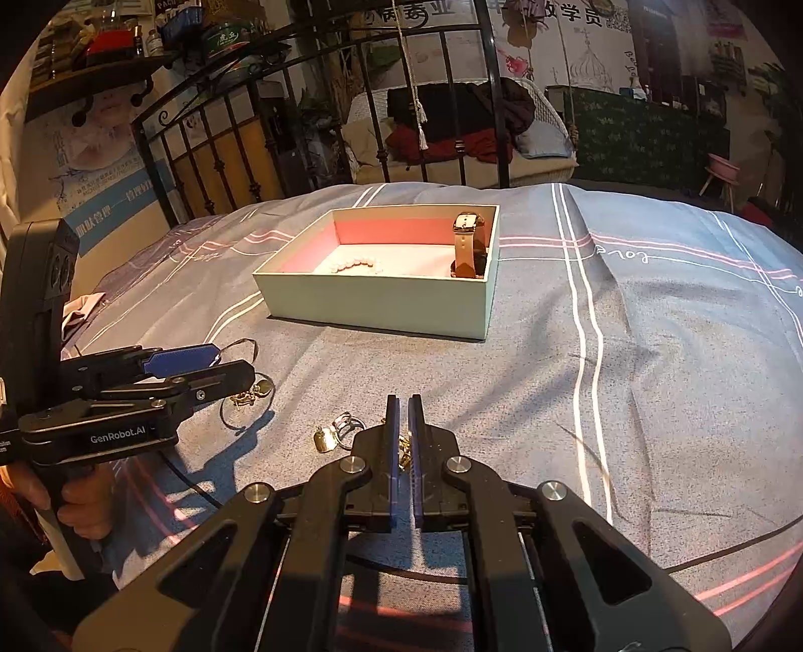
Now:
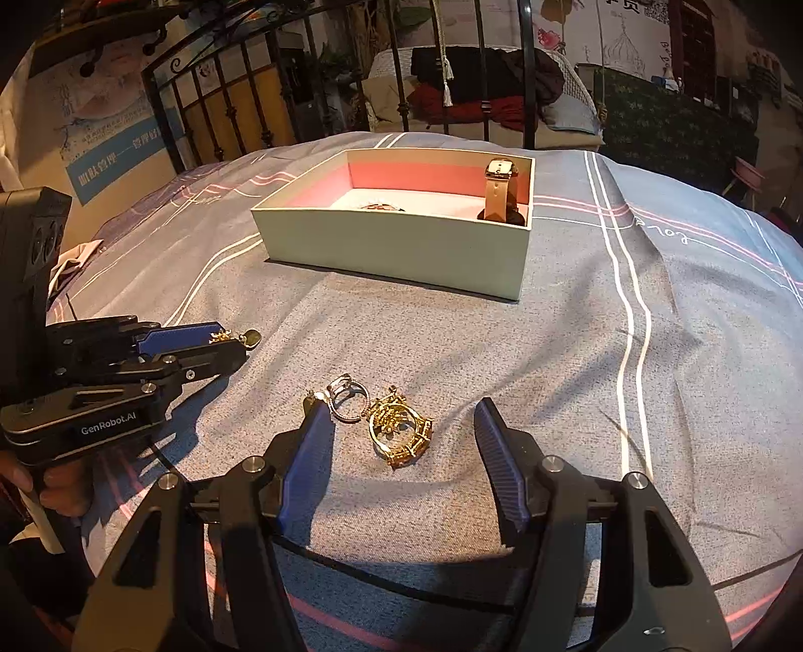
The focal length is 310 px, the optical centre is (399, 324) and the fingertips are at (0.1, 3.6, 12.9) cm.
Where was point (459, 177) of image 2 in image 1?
[433, 229]
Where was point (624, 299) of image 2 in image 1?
[579, 327]
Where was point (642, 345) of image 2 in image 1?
[594, 365]
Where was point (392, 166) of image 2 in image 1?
[373, 223]
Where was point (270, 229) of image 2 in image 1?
[271, 291]
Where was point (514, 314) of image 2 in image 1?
[482, 351]
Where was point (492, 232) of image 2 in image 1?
[457, 287]
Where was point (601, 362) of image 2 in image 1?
[556, 383]
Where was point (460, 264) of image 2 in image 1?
[433, 314]
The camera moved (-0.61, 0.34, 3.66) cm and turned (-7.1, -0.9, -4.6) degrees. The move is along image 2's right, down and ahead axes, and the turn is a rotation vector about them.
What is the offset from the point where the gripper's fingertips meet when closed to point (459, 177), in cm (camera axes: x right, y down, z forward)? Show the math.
Same point in image 1: (433, 229)
Lens distortion: too large to triangulate
Depth ≈ 27.3 cm
Right of the camera ≈ 5.8 cm
Down from the camera ≈ -14.3 cm
From the fingertips = (right, down, depth) − fingertips = (5.8, -14.3, 27.3) − (0.1, 3.6, 12.9) = (5.7, -17.9, 14.4) cm
Between the fingers? no
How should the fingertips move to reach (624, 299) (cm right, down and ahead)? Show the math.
Same point in image 1: (579, 327)
Lens distortion: too large to triangulate
Depth ≈ 14.7 cm
Right of the camera ≈ 13.2 cm
Down from the camera ≈ -1.4 cm
From the fingertips = (right, down, depth) − fingertips = (13.2, -1.4, 14.7) − (0.1, 3.6, 12.9) = (13.1, -5.0, 1.8) cm
Between the fingers? no
